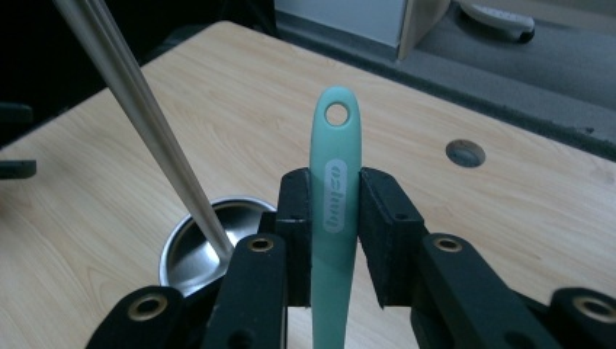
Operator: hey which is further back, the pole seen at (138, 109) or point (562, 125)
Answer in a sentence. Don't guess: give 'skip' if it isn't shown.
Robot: Point (562, 125) sits farther back.
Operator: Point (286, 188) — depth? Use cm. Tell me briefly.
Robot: Looks like 9.2 cm.
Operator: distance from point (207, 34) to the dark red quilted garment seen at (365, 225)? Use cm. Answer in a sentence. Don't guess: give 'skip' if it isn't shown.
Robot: skip
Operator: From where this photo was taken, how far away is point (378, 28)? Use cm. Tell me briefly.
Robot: 149.0 cm or so.
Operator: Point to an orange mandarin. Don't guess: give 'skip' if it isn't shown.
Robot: skip
